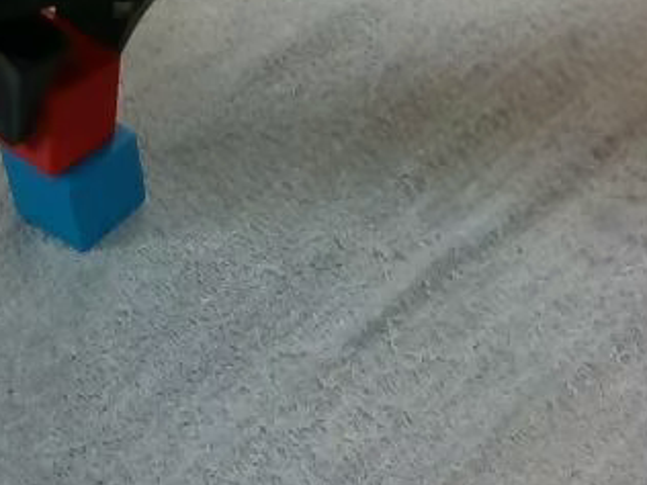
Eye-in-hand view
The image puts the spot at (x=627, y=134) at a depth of 22.5 inches.
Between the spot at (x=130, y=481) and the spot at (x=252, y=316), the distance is 3.5 inches.
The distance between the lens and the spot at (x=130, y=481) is 17.7 inches.
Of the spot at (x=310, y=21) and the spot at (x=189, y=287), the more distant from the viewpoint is the spot at (x=310, y=21).
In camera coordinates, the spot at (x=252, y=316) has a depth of 19.7 inches.
